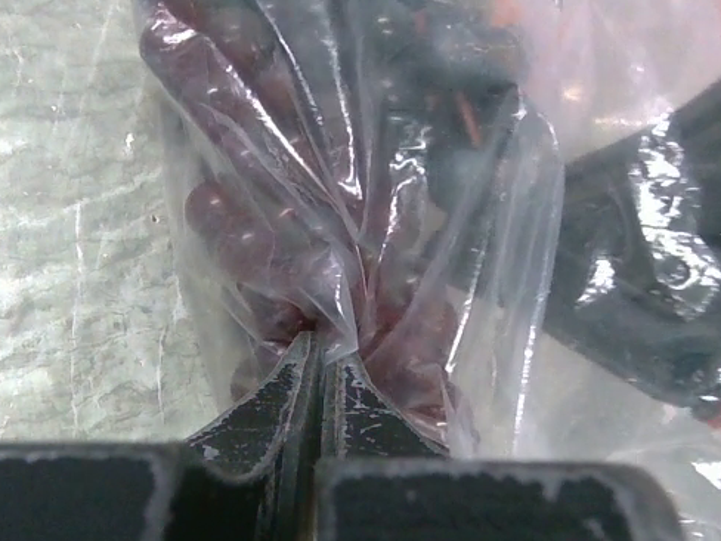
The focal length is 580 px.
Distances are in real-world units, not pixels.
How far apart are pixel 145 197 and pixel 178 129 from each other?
1.00 inches

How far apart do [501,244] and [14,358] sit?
0.454ft

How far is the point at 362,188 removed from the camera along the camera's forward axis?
16.6cm

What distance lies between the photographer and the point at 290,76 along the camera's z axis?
172 mm

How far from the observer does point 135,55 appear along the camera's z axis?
0.618ft

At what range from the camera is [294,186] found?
6.39 inches

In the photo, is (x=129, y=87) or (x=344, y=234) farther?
(x=129, y=87)

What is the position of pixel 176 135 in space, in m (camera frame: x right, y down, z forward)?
(-0.060, -0.044, 0.187)

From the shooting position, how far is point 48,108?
0.564 ft

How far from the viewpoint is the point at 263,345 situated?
0.519 ft

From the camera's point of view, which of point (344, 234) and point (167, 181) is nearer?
point (344, 234)

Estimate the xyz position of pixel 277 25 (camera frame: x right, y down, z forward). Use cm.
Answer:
(-2.5, -7.3, 17.4)

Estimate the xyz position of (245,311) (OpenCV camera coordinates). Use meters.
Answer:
(-0.032, 0.011, 0.161)

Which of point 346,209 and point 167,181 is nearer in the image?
point 346,209

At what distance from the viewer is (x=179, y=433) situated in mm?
168

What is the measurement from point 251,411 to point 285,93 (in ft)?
0.351

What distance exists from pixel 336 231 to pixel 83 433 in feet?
0.292

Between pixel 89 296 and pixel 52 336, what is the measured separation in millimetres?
15

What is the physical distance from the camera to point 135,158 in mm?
181

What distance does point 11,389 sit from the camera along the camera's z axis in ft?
0.495
